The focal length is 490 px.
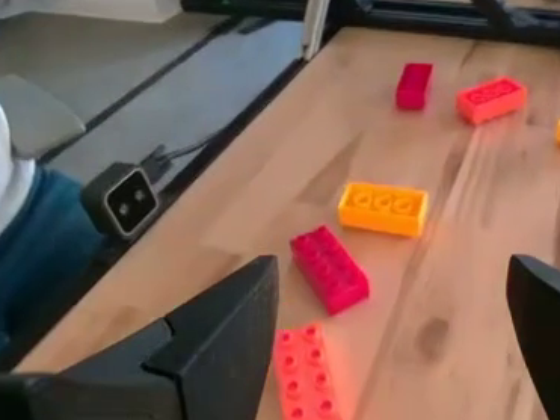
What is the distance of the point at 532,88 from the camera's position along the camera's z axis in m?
0.50

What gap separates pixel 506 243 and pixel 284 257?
169 millimetres

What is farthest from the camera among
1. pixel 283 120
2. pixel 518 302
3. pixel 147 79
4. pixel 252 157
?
pixel 147 79

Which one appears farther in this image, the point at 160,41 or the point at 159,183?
the point at 160,41

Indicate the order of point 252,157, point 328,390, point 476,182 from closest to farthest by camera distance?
point 328,390, point 476,182, point 252,157

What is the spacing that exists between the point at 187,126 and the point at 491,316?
6.446 ft

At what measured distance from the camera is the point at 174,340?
70 millimetres

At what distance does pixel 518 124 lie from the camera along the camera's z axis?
0.45 meters

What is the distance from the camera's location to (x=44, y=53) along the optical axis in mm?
3007

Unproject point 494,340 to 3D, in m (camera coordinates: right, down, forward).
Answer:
(0.136, 0.083, 0.296)

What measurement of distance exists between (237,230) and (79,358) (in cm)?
14.2

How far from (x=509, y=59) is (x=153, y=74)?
229.4 cm

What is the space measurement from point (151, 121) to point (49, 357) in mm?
1985

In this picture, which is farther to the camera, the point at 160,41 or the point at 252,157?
the point at 160,41

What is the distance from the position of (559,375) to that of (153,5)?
3361mm

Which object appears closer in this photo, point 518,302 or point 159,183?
point 518,302

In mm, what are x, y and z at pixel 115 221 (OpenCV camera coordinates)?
(-124, 8, 396)

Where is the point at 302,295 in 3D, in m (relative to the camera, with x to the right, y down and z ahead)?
(0.017, 0.060, 0.349)

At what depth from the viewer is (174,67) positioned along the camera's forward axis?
2632 millimetres

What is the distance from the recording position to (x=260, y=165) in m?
0.47

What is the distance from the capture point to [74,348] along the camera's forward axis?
0.35 metres

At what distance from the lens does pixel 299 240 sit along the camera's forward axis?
14.30 inches

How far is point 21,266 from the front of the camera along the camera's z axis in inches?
20.90
